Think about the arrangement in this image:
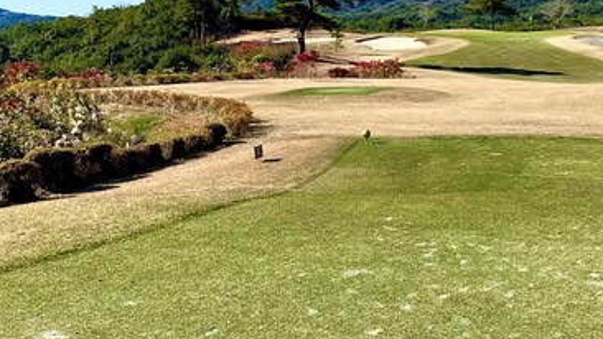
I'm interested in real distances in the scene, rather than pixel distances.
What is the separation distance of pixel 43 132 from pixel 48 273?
46.7 feet

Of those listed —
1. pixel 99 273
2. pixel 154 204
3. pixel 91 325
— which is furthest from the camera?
pixel 154 204

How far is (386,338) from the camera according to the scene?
764cm

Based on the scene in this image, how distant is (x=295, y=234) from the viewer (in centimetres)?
1190

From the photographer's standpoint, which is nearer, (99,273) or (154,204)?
(99,273)

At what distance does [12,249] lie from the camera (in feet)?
36.7

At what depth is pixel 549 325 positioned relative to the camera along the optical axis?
8.04m

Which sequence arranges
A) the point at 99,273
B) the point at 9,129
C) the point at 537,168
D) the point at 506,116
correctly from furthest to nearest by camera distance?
the point at 506,116
the point at 9,129
the point at 537,168
the point at 99,273

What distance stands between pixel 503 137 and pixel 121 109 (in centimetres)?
1838

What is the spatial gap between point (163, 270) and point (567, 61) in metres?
50.0

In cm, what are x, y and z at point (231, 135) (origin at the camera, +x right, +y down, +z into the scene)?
(-264, -127, 2540)

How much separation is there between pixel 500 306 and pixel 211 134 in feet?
54.0

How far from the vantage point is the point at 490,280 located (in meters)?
9.44

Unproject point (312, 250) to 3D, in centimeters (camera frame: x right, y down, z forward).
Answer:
(13, 124, 1088)

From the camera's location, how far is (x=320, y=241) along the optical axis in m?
11.5

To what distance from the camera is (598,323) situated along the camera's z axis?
805cm

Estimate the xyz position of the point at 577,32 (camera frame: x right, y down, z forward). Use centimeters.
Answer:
(2670, -1358, 6901)

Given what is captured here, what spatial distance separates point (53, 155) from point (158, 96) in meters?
17.4

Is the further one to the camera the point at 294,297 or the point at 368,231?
the point at 368,231

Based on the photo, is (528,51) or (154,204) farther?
(528,51)

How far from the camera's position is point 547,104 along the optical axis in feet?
106

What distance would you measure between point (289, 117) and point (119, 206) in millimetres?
15711

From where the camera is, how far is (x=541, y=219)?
1266 cm
